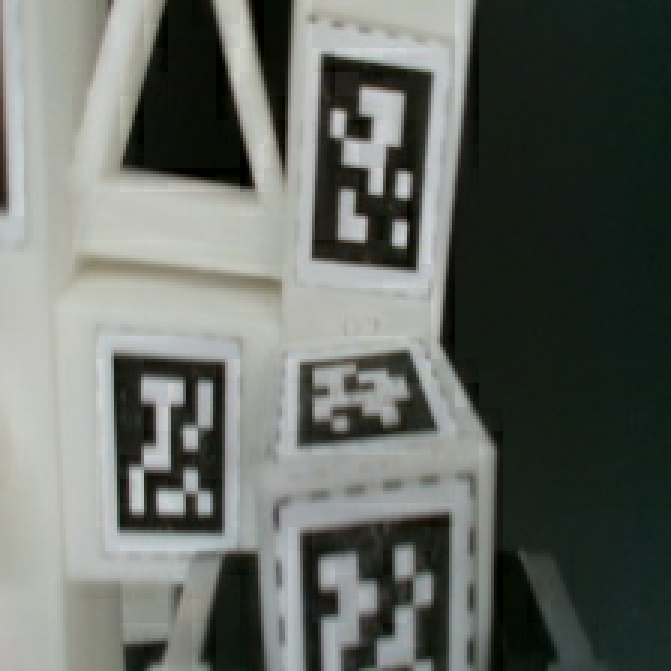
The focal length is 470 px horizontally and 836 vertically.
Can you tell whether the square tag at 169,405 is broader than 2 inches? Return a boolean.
false

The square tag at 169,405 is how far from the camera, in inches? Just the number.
3.4

